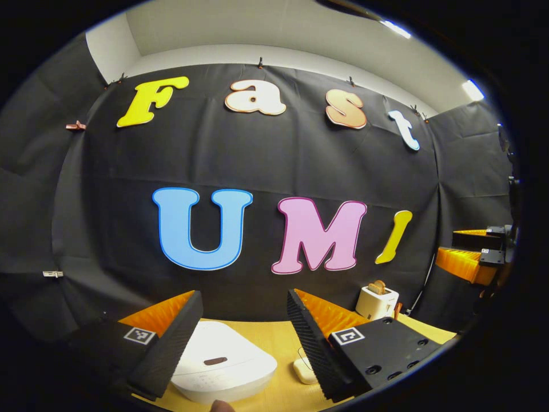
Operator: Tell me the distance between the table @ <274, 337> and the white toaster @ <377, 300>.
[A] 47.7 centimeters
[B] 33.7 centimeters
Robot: [A] 47.7 centimeters
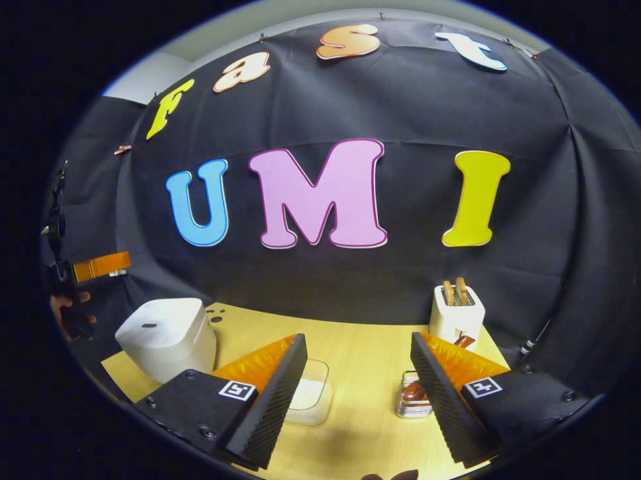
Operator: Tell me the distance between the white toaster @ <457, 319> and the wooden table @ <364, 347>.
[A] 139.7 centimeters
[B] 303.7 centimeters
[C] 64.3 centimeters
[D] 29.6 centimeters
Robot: [D] 29.6 centimeters
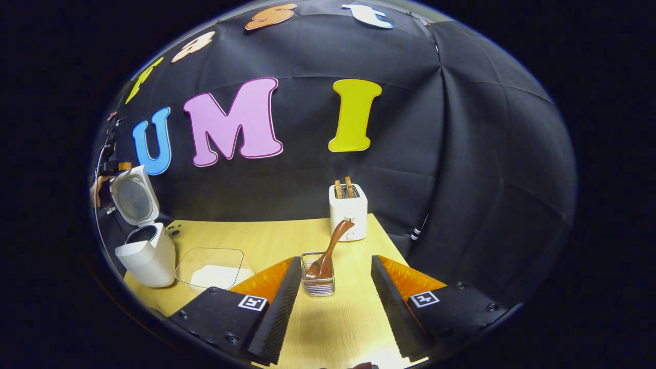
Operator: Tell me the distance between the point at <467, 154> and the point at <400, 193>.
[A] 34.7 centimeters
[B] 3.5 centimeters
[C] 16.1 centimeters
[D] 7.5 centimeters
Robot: [A] 34.7 centimeters
